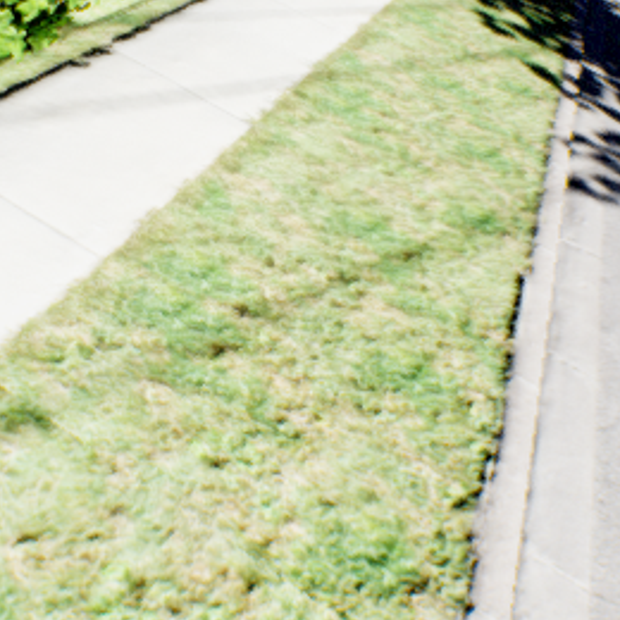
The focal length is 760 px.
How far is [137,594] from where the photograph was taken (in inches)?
102

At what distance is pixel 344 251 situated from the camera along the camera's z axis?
4270 millimetres

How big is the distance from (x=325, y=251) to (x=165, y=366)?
131cm

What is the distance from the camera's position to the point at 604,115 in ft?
25.7

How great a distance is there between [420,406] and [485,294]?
1.10 m

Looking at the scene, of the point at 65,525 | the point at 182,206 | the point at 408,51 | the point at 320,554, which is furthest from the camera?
the point at 408,51

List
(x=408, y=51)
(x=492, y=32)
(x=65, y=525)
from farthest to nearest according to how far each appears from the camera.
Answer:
(x=492, y=32) → (x=408, y=51) → (x=65, y=525)

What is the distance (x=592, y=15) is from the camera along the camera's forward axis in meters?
10.8

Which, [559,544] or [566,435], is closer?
[559,544]

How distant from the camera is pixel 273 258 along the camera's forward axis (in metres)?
3.98

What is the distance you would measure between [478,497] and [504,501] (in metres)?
0.12

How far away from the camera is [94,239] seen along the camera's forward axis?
357cm

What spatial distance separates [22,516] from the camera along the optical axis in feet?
8.48

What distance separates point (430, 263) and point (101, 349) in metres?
2.10

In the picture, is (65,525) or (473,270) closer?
(65,525)

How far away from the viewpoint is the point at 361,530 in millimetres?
3101

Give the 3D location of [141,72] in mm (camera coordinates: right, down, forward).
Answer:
(-1118, -1576, 4794)

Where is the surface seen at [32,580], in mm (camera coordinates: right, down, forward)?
(-858, 798, 2475)

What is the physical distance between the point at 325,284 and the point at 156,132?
1394mm

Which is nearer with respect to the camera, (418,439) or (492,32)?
(418,439)

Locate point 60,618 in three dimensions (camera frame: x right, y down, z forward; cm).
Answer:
(-75, 89, 244)

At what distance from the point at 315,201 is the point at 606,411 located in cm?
189

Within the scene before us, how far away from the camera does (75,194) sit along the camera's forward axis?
3.73 m
